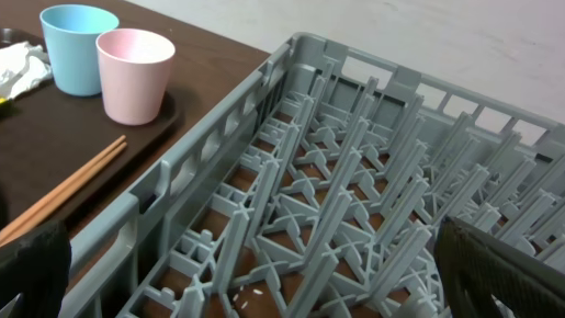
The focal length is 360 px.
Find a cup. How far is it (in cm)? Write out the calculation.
Location: (71, 21)
Opposite edges: (60, 89), (83, 5)
Size in pixels = sqrt((83 - 60)^2 + (89 - 5)^2) = 87 px
True size: about 9.6 cm
Distance from the camera = focal length * true size / size in pixels = 360 * 9.6 / 87 = 39.7 cm
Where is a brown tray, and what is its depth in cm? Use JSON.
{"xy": [14, 151], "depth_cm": 31.5}
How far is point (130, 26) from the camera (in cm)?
59.9
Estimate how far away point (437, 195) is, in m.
0.38
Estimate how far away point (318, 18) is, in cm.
57.8
